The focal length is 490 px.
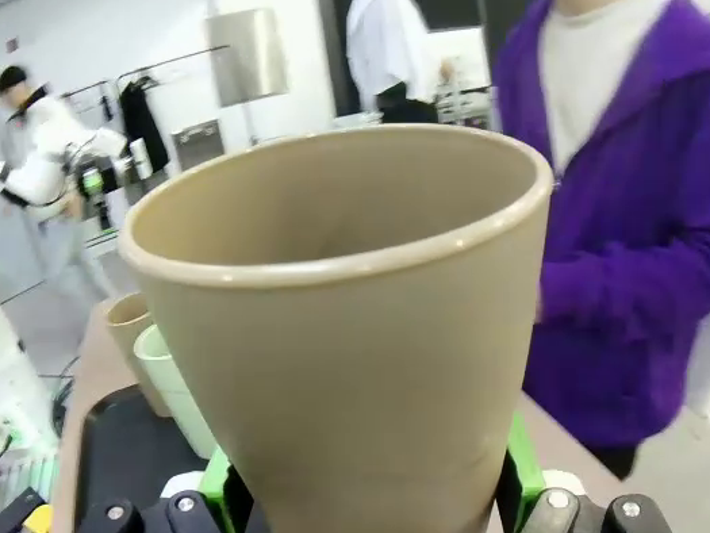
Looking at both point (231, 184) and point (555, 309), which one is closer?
point (231, 184)

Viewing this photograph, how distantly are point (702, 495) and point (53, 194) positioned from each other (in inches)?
77.49

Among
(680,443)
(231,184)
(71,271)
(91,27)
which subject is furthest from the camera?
(71,271)

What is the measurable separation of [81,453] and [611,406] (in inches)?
28.97

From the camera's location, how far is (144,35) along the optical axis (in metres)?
3.440

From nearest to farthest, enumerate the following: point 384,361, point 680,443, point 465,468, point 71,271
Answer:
point 384,361
point 465,468
point 680,443
point 71,271

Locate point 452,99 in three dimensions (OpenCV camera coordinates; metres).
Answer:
(0.620, -1.083, 3.009)

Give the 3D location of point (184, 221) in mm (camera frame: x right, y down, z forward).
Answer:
(-38, -10, 105)

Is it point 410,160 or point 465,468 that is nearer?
point 465,468

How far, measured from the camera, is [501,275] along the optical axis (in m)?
0.066

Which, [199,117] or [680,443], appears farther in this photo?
[199,117]

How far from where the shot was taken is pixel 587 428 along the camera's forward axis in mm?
643

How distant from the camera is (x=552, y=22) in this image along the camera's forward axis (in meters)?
0.567

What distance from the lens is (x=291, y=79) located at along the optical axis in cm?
411.3

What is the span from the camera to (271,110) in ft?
13.556

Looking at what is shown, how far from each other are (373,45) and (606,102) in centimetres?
195.2

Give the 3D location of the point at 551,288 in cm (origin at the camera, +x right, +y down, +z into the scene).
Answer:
(23.0, 2.5, 54.6)

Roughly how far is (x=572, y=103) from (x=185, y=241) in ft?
1.895

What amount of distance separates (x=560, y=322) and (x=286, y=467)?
0.572 metres

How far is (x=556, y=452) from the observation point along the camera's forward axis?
45.0 cm

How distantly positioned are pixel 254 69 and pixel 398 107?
7.181ft

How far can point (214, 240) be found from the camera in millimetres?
113

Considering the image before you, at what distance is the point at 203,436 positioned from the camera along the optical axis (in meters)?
0.510
